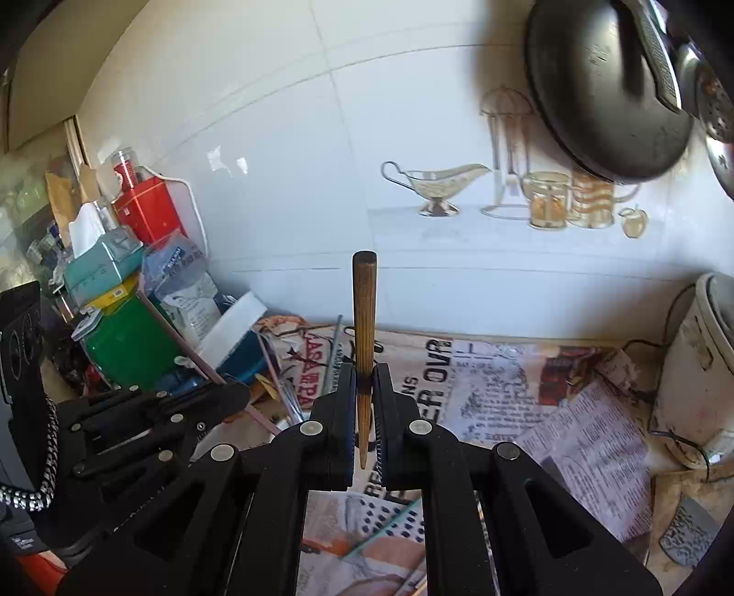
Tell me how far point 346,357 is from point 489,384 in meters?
0.266

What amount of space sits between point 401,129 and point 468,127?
0.080m

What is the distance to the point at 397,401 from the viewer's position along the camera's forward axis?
0.093m

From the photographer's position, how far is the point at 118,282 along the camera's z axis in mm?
400

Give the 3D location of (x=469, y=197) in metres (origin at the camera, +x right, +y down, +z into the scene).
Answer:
(0.136, -0.129, 0.313)

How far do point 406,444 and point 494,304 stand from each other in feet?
1.226

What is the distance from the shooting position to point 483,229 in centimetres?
33.2

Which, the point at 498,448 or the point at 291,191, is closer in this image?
the point at 498,448

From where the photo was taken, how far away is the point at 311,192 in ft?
1.261

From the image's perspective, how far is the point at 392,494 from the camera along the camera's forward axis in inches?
12.24

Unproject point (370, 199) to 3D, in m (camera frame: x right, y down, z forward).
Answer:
(0.015, -0.138, 0.363)

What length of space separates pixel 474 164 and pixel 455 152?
0.026 meters

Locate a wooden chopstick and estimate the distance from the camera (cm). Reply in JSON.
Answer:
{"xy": [364, 330], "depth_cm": 9.8}

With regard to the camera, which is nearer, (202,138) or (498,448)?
(498,448)

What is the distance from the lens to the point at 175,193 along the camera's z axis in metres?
0.469

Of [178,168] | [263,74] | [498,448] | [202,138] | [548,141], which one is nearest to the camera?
[498,448]

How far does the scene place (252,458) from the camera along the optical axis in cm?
6.7

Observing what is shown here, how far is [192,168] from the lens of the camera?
419 millimetres
